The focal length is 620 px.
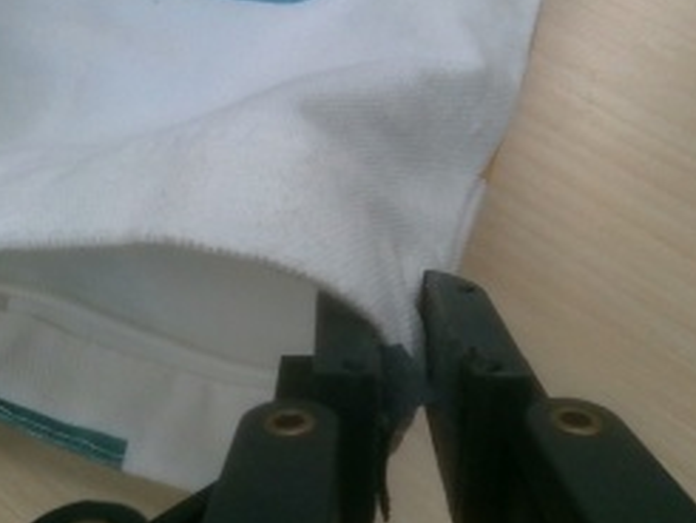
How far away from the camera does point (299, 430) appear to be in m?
0.07

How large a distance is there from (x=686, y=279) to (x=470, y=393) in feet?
0.49

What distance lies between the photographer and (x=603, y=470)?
6.1 centimetres

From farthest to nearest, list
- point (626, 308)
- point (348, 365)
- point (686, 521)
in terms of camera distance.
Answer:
point (626, 308) → point (348, 365) → point (686, 521)

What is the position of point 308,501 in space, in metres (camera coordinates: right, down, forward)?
(-0.004, 0.023, 0.057)

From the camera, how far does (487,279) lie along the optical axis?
18.4cm

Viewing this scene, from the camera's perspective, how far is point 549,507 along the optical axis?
0.06 meters

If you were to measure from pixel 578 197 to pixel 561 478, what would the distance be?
0.16m

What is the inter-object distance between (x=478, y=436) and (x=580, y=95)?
7.36 inches

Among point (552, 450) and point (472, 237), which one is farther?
point (472, 237)

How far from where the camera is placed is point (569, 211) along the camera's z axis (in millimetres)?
201

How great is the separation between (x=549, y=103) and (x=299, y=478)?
7.75 inches

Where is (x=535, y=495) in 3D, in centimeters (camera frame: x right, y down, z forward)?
(2.0, 2.5, 6.6)

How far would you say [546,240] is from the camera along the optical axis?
19.4cm

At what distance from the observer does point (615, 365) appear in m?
0.18

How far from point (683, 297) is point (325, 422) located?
0.16 metres

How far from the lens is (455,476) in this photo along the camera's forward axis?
77 millimetres

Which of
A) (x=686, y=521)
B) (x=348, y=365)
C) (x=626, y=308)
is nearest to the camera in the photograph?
(x=686, y=521)

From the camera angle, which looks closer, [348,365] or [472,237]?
[348,365]

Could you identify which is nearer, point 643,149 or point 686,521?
point 686,521

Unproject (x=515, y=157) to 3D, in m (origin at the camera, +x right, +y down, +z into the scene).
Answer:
(0.056, -0.035, 0.209)

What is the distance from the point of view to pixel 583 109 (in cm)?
22.5

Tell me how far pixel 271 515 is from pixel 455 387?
3.3 cm
